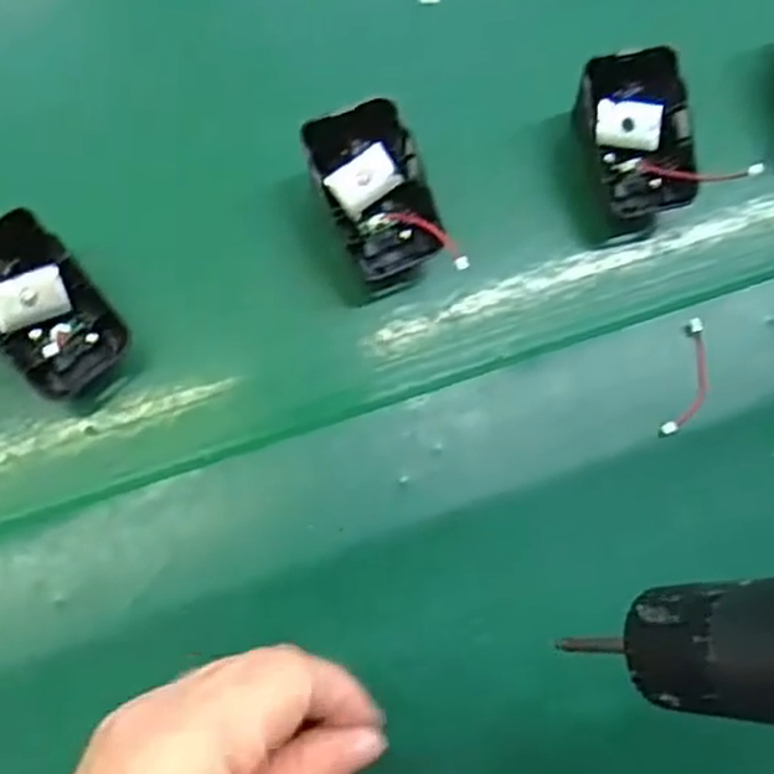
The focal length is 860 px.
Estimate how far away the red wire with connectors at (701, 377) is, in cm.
36.1
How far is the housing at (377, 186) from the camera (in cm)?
36.4
